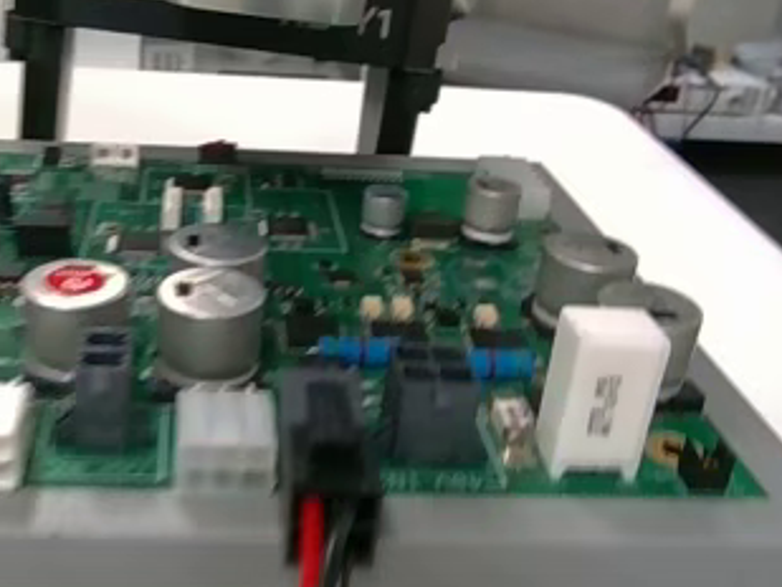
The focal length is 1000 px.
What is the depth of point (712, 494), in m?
0.149
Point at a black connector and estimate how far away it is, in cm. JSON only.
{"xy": [322, 433], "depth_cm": 13.7}
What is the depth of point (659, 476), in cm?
15.2
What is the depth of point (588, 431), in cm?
14.8
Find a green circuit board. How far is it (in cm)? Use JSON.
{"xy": [317, 254], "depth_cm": 21.4}
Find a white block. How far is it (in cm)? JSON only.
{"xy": [601, 393], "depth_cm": 14.5}
